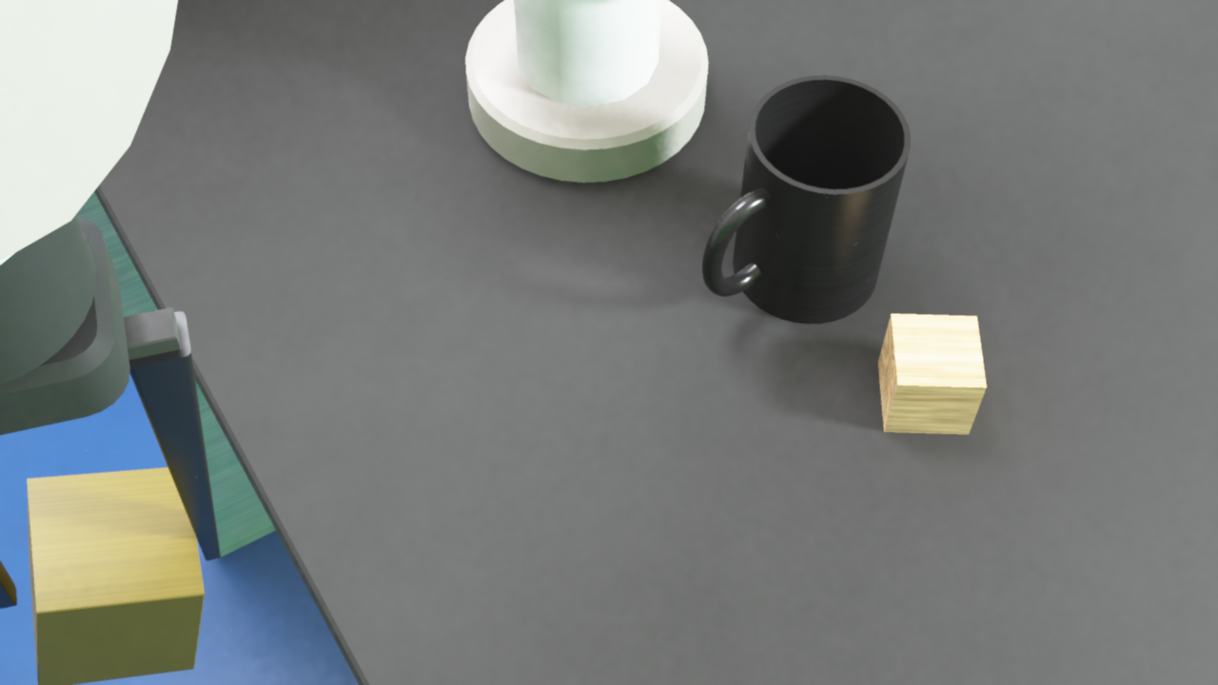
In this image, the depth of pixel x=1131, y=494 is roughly 29.6 in.
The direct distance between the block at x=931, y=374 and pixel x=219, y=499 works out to 36.8 in.
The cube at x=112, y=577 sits 19.5 in from the camera.
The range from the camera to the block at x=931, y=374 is 29.2 in.
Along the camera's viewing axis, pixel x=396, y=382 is 31.0 in out.
